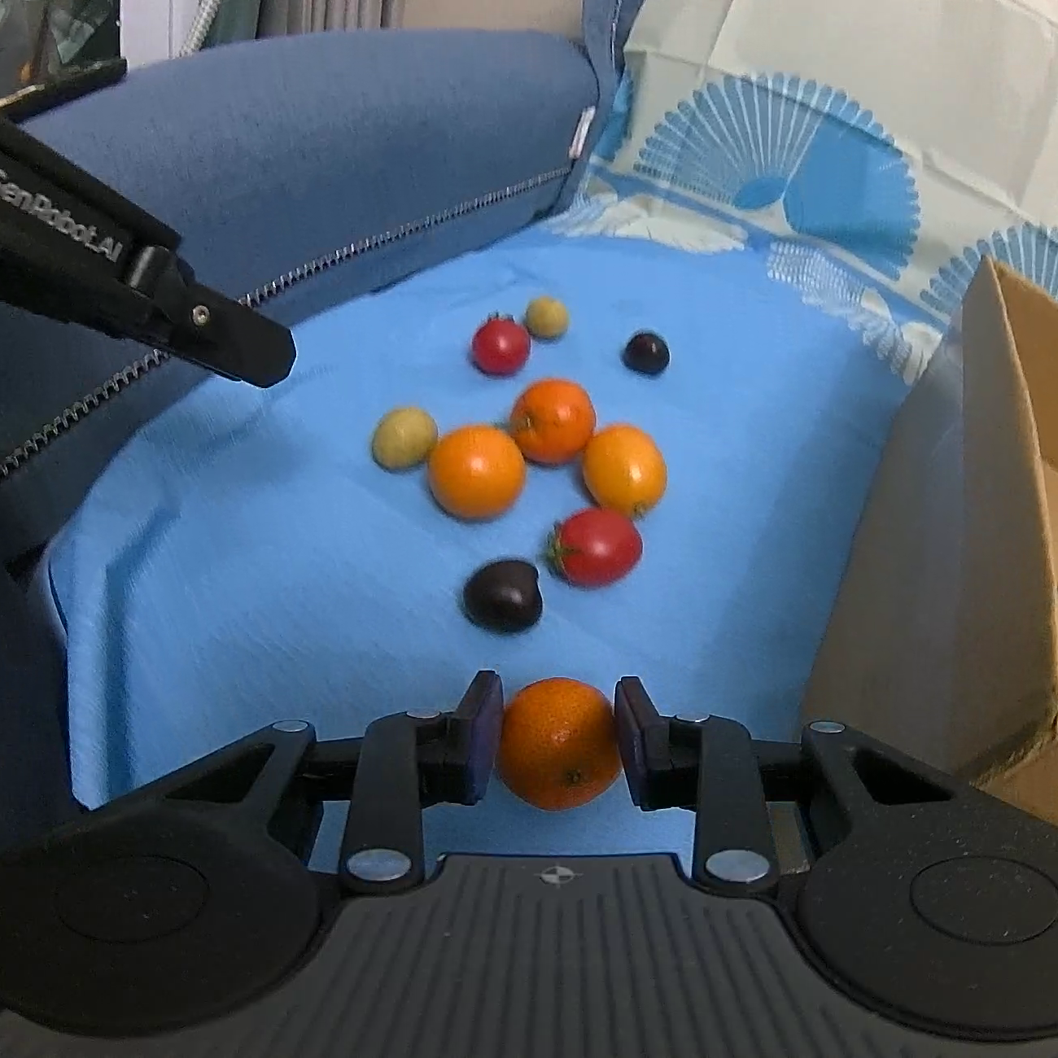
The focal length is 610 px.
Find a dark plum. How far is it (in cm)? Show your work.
Pixel: (503, 596)
Endpoints: (461, 596), (541, 596)
Span in the image = 541 − 461 = 80 px
Physical span ≈ 2.8 cm
Depth = focal length × physical span ÷ span in the image = 610 × 2.8 ÷ 80 = 21.4 cm
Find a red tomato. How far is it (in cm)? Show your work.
Pixel: (596, 548)
Endpoints: (554, 568), (635, 527)
Span in the image = √((635 − 554)² + (568 − 527)²) = 91 px
Physical span ≈ 3.4 cm
Depth = focal length × physical span ÷ span in the image = 610 × 3.4 ÷ 91 = 22.8 cm
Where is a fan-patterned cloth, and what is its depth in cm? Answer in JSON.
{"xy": [810, 163], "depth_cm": 44.1}
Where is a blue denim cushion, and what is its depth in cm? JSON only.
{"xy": [306, 147], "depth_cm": 24.9}
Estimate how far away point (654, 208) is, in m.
0.525
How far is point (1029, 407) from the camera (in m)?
0.137
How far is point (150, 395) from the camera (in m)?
0.238
